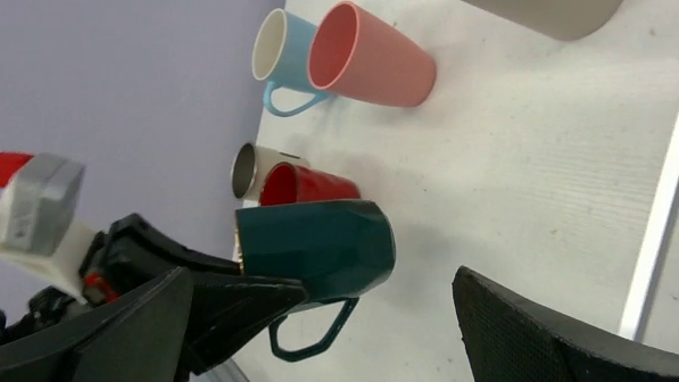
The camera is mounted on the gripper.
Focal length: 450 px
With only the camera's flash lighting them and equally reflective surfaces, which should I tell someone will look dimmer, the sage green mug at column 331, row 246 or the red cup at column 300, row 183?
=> the red cup
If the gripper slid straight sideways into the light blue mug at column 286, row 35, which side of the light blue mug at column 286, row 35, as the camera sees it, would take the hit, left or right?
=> right
